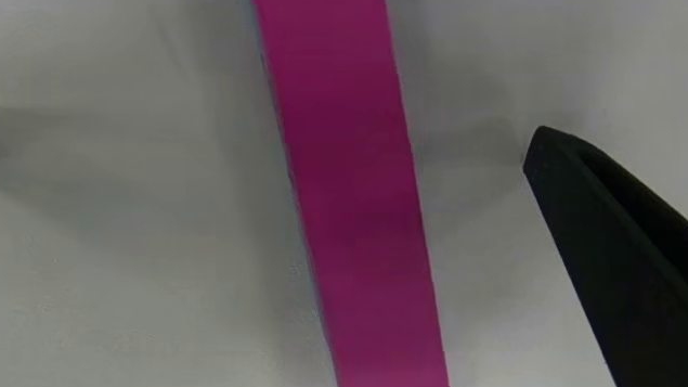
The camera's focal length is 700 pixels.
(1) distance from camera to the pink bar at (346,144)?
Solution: 112 mm.
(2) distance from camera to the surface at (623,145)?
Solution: 138 mm.
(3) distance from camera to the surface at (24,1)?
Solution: 107 mm.
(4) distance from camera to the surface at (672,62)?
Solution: 134 mm.
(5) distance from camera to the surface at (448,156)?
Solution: 132 mm.
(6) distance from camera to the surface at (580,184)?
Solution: 109 mm.
